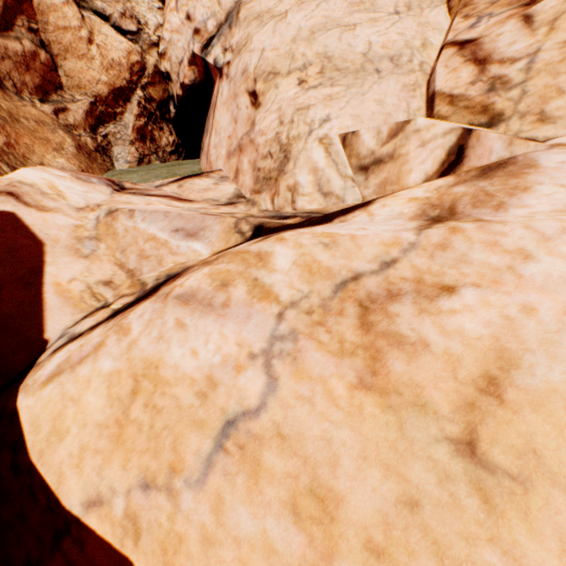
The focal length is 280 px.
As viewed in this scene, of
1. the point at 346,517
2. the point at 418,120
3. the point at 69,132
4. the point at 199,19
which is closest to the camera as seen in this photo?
the point at 346,517

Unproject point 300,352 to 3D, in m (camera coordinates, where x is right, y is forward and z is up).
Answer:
(0.19, 3.04, -0.75)

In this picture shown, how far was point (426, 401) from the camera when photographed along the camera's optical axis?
2.41 metres

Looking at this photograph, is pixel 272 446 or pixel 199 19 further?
pixel 199 19

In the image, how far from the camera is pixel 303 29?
8.62 metres

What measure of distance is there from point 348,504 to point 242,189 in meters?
8.06

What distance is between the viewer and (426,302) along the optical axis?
2852mm

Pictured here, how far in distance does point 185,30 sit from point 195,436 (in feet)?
55.1

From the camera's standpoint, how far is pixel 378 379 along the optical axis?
2648mm

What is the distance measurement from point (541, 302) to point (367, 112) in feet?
20.5

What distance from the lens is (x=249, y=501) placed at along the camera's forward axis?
2328 millimetres

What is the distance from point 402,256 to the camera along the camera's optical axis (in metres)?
3.23

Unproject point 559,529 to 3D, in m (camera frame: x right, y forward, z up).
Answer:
(1.83, 1.87, -1.63)

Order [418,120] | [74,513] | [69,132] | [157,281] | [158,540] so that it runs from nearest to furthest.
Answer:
[158,540]
[74,513]
[157,281]
[418,120]
[69,132]

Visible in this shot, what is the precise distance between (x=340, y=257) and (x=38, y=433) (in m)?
4.00

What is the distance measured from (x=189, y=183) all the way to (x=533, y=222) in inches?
362

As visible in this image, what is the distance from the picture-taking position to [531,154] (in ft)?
13.3

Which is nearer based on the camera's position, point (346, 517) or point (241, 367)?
point (346, 517)

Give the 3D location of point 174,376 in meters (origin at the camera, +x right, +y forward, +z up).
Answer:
(-1.23, 3.21, -1.06)

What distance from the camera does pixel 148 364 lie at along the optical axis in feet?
11.1

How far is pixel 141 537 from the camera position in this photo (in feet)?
8.16

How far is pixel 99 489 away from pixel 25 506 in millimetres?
916

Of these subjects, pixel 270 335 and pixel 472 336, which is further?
pixel 270 335
